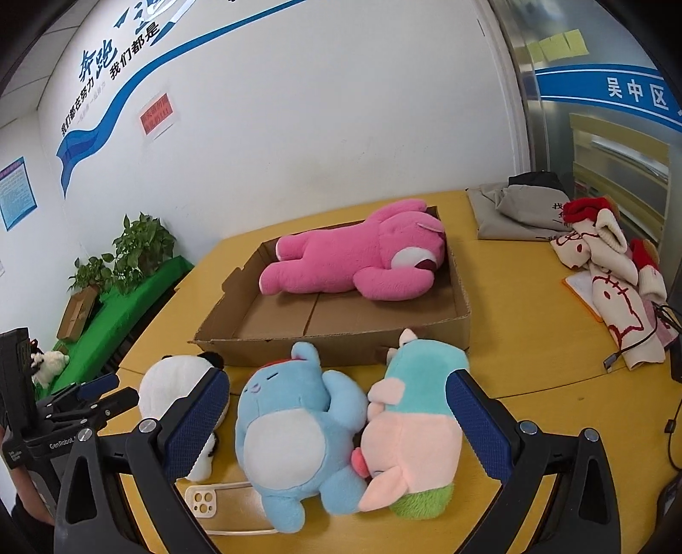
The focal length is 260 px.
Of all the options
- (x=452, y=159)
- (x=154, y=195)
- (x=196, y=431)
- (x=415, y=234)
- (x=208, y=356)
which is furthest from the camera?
(x=154, y=195)

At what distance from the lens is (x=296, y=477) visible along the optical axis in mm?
202

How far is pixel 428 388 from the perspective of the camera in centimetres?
21.5

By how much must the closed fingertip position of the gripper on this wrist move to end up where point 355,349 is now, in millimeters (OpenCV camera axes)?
(21, 36, 202)

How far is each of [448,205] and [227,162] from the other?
90.2 centimetres

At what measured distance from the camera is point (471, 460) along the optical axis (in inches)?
8.57

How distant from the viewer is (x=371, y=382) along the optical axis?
32.6cm

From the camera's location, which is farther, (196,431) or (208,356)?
(208,356)

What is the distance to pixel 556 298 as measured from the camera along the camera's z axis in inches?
13.12

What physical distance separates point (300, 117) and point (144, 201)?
1.00 metres

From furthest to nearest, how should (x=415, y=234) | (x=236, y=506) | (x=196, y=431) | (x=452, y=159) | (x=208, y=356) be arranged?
(x=452, y=159), (x=415, y=234), (x=208, y=356), (x=236, y=506), (x=196, y=431)

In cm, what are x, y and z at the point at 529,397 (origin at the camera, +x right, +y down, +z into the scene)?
(23.9, 13.1, 24.3)

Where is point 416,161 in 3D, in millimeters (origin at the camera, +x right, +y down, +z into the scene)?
(288, -484, 847)

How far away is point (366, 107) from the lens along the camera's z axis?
2.481ft

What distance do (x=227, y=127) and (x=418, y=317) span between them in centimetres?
103.9

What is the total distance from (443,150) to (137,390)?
117.1 centimetres

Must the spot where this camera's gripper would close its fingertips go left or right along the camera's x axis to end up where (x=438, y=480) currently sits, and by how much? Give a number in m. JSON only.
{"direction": "right", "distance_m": 0.081}

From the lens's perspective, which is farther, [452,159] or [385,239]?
[452,159]

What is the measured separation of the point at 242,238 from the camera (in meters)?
1.11

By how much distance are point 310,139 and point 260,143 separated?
21.2 centimetres

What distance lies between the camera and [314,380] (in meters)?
0.29

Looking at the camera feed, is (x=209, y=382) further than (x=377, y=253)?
No

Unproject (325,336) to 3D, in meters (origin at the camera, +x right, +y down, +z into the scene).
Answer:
(-0.016, 0.055, 0.325)

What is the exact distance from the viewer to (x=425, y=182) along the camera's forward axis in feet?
2.92

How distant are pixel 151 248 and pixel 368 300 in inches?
46.33

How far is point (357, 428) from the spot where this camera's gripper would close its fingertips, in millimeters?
158

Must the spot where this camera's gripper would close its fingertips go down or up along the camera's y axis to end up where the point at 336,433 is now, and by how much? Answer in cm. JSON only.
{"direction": "down", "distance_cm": 9.9}
